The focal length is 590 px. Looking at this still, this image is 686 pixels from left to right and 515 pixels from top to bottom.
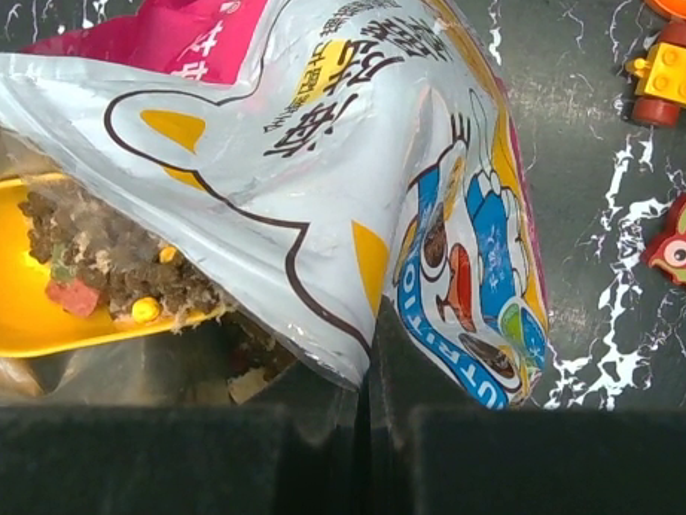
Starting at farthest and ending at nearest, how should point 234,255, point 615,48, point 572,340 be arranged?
point 572,340 → point 615,48 → point 234,255

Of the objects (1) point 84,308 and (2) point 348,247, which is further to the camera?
(1) point 84,308

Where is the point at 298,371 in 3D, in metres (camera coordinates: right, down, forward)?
(-0.007, 0.018, 0.096)

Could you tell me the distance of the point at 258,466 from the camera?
33 millimetres

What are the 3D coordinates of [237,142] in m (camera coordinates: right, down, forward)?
(-0.025, -0.027, 0.139)

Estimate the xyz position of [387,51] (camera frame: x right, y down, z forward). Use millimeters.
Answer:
(12, -54, 151)

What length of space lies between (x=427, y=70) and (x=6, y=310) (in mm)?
164

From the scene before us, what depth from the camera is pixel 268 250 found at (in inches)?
4.33

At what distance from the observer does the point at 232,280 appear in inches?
4.16

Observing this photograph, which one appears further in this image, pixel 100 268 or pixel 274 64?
pixel 100 268

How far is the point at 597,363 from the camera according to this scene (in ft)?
1.37

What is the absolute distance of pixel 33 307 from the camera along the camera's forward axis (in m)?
0.21

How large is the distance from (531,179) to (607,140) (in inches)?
2.24

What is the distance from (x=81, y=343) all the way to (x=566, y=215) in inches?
12.66

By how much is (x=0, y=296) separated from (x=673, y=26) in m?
0.39

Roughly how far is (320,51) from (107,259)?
10.4 cm

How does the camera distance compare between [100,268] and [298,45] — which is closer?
[298,45]

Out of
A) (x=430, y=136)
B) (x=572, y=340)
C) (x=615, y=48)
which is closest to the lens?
(x=430, y=136)

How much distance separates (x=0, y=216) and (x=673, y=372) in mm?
424

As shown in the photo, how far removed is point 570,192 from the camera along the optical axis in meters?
0.40

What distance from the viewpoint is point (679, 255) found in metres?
0.38

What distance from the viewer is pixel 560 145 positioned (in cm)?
39.3

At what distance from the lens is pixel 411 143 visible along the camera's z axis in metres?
0.14
